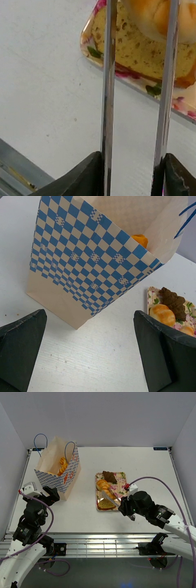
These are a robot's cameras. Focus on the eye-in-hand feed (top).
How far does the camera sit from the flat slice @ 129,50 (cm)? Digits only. 27.1
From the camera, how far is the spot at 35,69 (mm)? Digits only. 335
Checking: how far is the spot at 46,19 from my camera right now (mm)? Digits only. 337
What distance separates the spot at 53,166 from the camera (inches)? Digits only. 12.3
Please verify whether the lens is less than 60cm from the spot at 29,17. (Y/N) Y
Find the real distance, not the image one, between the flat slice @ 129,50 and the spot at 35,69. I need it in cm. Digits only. 12.0
